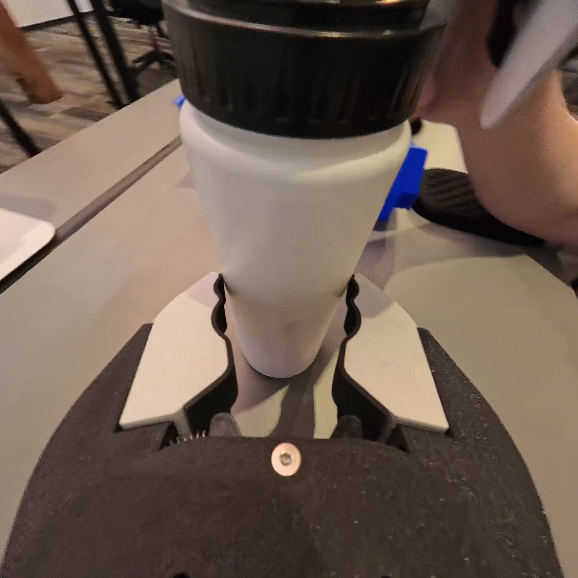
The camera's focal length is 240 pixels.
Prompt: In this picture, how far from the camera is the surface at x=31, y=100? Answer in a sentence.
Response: The camera is separated from the surface at x=31, y=100 by 205.5 cm.

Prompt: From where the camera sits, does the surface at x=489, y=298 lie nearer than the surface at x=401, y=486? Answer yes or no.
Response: no

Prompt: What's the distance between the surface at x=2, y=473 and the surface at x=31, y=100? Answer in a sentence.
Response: A straight line from the surface at x=2, y=473 to the surface at x=31, y=100 would be 323.9 cm long.

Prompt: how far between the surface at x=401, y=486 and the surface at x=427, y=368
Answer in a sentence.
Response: Measured in 3D, the distance from the surface at x=401, y=486 to the surface at x=427, y=368 is 3.7 cm.

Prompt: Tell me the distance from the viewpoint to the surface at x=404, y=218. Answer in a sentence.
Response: The distance from the camera to the surface at x=404, y=218 is 34.2 cm.

